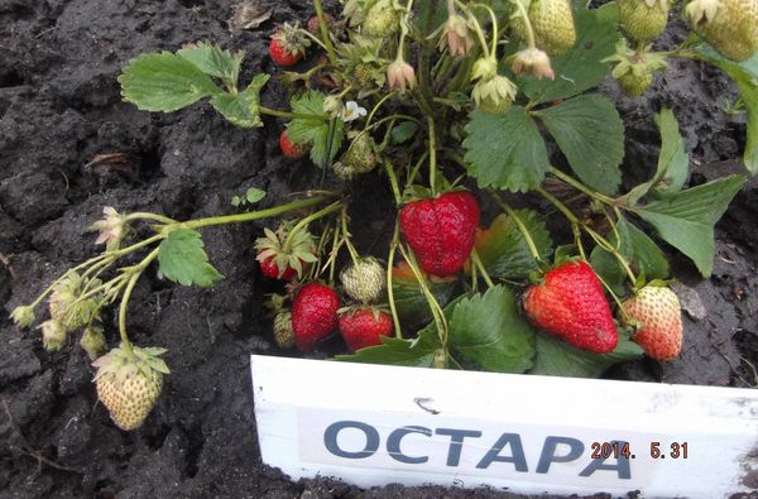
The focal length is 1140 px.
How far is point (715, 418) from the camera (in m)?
0.446
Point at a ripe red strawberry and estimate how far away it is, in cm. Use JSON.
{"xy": [572, 307], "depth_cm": 48.6}
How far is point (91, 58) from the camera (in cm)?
60.1
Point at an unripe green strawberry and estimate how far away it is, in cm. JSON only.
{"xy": [130, 384], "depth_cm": 46.4}
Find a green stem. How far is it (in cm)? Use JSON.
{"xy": [254, 214], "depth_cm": 51.9}
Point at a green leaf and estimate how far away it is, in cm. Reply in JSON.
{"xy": [692, 217], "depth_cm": 54.2}
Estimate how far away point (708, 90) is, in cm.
61.7
